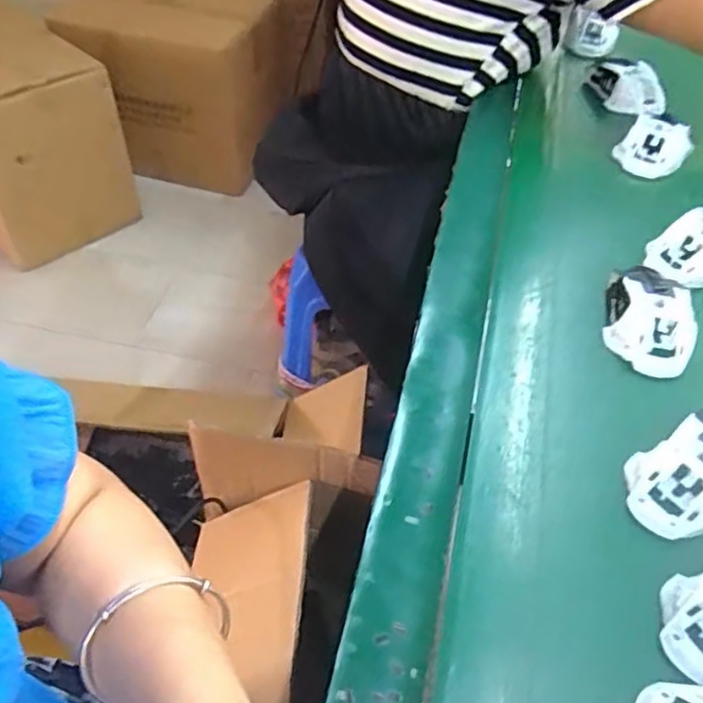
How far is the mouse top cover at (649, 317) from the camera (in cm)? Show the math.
Edges: (646, 268), (646, 378)
True span ~ 8.8 cm
Span in the image = 378 - 268 = 110 px
Focal length ~ 650 px
Depth = focal length * true span / span in the image = 650 * 8.8 / 110 = 52.0 cm
